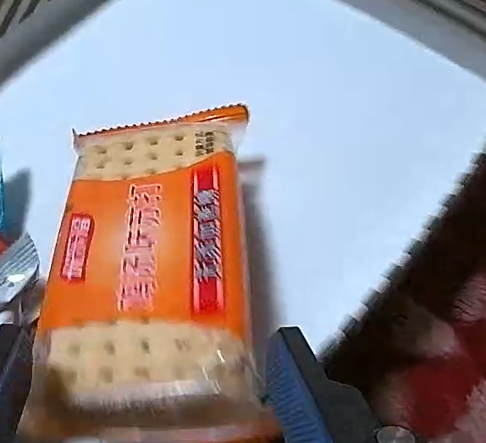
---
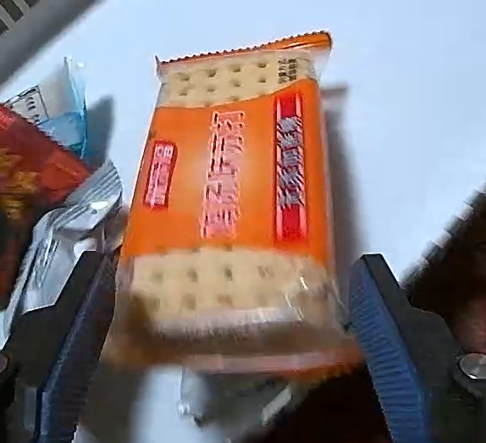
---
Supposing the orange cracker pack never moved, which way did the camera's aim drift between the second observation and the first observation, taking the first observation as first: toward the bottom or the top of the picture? the bottom
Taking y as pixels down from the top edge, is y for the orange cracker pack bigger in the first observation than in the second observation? yes
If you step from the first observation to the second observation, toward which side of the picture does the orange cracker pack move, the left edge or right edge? right edge
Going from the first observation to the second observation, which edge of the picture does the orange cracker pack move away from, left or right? left
